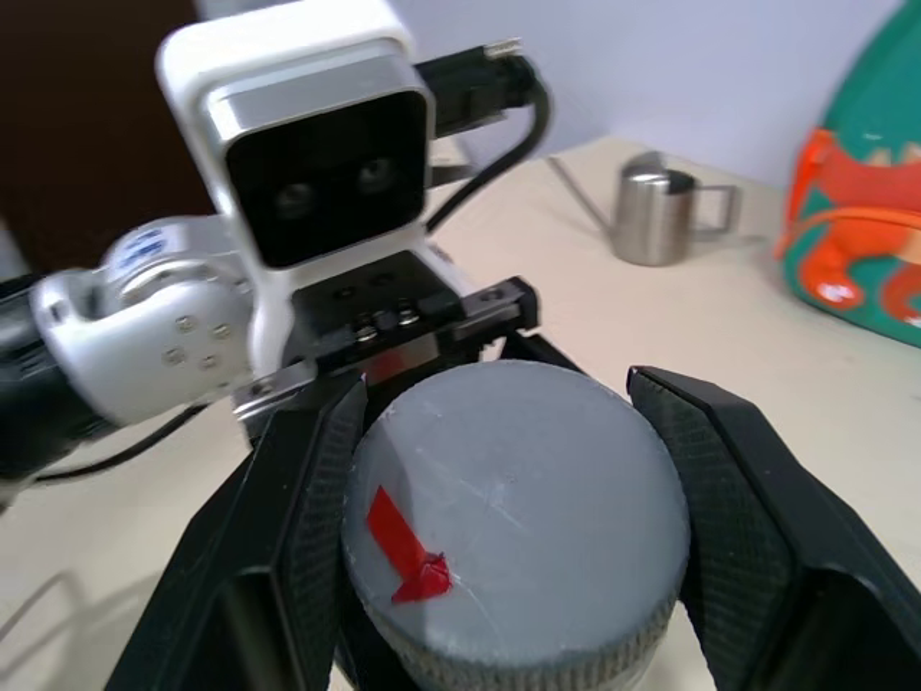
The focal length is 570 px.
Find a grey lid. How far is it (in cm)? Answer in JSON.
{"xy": [523, 471], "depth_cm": 8.3}
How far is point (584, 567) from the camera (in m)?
0.073
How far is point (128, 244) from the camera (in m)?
0.201
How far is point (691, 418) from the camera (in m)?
0.081
